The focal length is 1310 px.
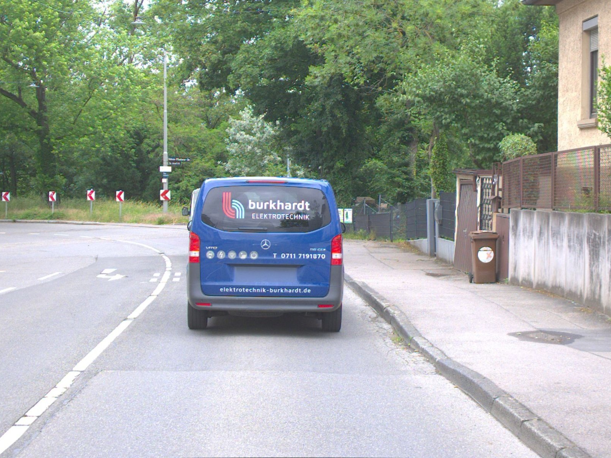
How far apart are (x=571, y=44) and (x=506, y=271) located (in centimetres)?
682

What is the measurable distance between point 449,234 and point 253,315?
16.7 meters

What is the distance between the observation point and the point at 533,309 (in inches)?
674

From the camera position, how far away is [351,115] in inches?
1702

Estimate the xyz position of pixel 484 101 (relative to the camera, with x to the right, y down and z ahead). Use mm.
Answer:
(3830, -2715, 28045)

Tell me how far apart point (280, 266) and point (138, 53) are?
60.5 metres

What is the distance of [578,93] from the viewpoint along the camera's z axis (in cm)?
2373

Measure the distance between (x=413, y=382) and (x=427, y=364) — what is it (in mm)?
1469

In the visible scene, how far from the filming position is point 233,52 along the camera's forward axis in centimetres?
4738

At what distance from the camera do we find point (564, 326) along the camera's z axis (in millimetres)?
15434

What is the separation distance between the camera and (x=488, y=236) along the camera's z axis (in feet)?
75.5

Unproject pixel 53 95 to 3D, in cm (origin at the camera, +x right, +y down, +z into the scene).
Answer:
(-1387, -729, 7183)

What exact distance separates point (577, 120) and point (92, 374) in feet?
47.1

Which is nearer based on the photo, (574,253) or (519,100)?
(574,253)

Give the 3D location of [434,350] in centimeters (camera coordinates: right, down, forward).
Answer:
(132, 124, 1347)

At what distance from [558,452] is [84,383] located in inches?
189

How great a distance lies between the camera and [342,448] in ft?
27.0

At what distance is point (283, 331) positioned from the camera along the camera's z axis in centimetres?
1570

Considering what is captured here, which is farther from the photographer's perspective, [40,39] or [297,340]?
[40,39]

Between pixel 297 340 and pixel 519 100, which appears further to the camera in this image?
pixel 519 100

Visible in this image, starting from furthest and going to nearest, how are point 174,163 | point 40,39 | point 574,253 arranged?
point 174,163, point 40,39, point 574,253

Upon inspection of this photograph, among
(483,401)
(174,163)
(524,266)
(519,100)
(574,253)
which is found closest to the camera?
(483,401)

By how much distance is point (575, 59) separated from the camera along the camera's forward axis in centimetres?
2405
